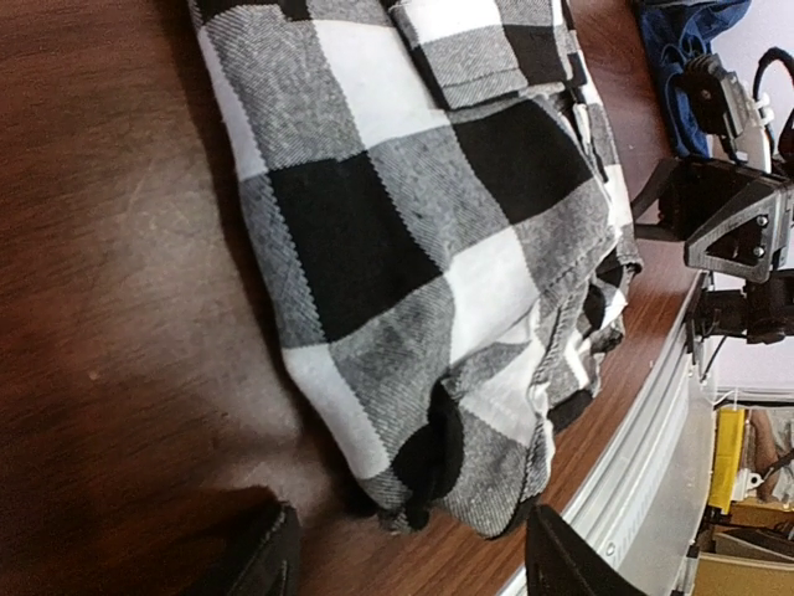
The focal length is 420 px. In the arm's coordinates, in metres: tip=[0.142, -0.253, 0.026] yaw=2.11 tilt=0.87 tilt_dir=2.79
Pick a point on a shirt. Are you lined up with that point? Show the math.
Shirt: pixel (437, 211)
Where the gripper would land if lowered straight down: (400, 521)
Gap right in the picture ≈ 0.017 m
Gap up in the picture ≈ 0.082 m
Picture right, in the arm's axes = (cos(yaw), sin(yaw)) = (cos(2.11), sin(2.11)) = (-0.513, 0.858)
Picture up, in the arm's axes = (-sin(yaw), cos(yaw)) = (-0.858, -0.513)
Move = gap right * picture right + gap up * picture up = 0.017 * (-0.513, 0.858) + 0.082 * (-0.858, -0.513) = (-0.079, -0.027) m
New position = tip + move = (0.142, -0.253) + (-0.079, -0.027) = (0.063, -0.280) m
Length of the move = sqrt((-0.079)^2 + (-0.027)^2) = 0.083 m
Lined up (within 0.02 m)? 0.083 >= 0.02, so no
